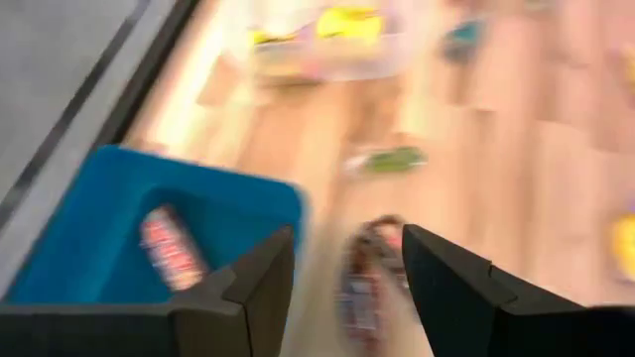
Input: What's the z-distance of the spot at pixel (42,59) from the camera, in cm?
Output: 158.0 cm
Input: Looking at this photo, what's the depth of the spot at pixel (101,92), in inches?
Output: 58.6 in
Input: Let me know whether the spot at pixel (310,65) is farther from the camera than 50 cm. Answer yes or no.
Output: No
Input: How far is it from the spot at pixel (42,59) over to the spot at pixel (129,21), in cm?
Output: 46.0 cm
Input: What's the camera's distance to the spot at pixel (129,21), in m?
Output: 1.622 m
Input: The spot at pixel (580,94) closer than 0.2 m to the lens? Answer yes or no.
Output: No
